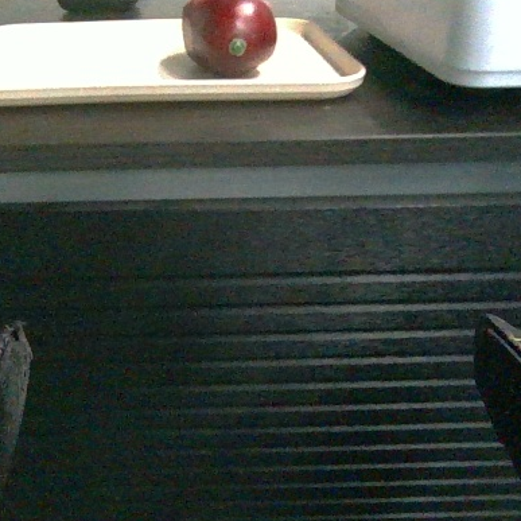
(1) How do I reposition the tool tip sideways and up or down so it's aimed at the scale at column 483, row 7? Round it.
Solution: Right 6 in, up 1 in.
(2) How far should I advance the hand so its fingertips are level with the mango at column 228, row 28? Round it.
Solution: 11 in.
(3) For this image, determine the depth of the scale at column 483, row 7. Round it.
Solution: 11 in.
